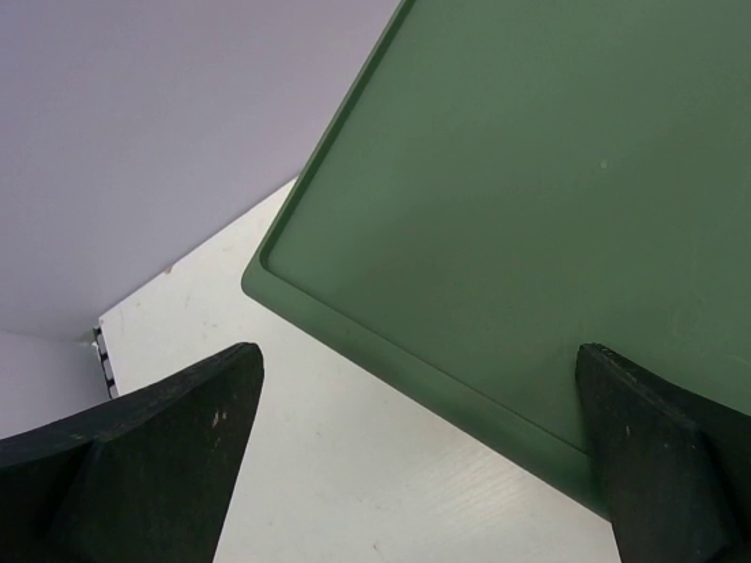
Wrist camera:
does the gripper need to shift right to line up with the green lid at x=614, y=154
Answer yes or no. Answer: yes
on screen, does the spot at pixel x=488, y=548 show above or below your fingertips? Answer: below
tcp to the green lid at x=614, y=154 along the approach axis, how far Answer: approximately 0.058 m
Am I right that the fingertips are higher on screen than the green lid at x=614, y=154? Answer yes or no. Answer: no
